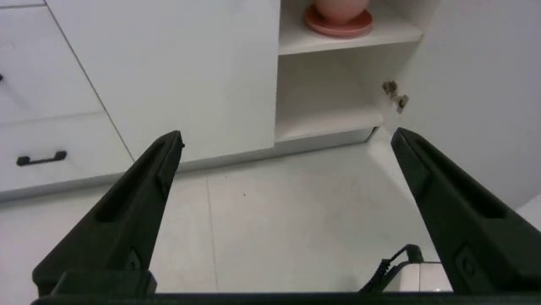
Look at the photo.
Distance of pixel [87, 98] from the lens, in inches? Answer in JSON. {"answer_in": 21.4}
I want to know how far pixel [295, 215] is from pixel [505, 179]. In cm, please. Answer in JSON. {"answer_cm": 48.2}
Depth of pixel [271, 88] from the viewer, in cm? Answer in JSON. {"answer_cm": 61.8}
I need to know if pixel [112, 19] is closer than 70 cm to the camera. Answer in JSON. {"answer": true}
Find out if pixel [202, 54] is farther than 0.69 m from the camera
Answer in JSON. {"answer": false}
